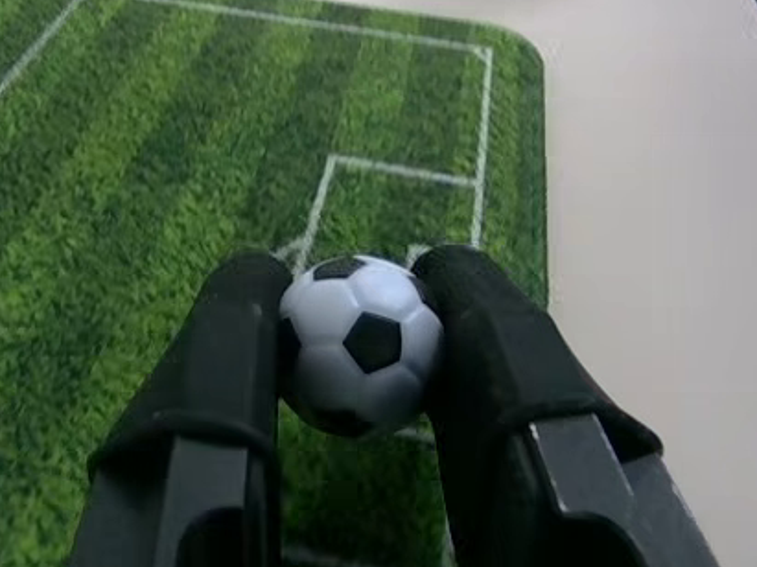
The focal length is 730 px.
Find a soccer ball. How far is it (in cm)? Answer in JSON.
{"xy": [360, 339], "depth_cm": 8.2}
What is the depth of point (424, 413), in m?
0.088
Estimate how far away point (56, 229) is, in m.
0.127
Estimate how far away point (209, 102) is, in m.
0.151
